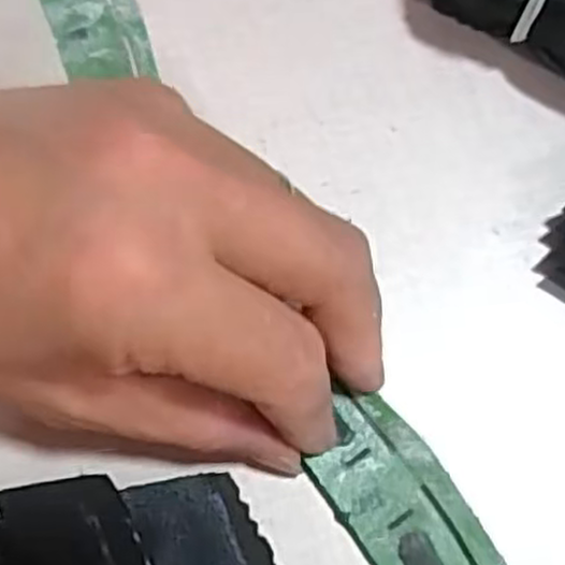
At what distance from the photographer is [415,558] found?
20.6 cm

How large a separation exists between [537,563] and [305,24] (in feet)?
0.55

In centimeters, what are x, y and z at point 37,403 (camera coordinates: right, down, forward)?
(-5.1, 2.5, 17.9)

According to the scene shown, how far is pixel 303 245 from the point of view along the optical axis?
6.68 inches

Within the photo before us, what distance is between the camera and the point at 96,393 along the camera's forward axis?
181 millimetres

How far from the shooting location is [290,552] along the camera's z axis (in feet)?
0.70

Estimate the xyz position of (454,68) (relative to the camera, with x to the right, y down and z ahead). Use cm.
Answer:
(5.2, -6.5, 24.4)

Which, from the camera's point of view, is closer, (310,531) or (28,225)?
(28,225)

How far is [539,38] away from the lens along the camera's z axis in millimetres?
223

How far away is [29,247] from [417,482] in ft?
0.37

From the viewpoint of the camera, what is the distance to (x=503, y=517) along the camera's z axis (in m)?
0.21

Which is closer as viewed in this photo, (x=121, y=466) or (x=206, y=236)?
(x=206, y=236)

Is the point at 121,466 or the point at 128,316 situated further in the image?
the point at 121,466

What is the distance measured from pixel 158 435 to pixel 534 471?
3.88 inches

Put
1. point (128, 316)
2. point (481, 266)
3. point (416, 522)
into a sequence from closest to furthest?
point (128, 316)
point (416, 522)
point (481, 266)

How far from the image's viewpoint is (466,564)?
20.5cm

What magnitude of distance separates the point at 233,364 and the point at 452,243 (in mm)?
92

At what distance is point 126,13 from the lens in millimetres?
253

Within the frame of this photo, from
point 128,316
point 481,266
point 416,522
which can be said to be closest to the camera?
point 128,316

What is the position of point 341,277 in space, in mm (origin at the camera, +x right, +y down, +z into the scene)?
(12, -1, 175)

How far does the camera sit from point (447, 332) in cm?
22.7

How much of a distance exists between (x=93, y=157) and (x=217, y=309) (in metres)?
0.04

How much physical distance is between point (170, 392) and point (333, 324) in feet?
0.13
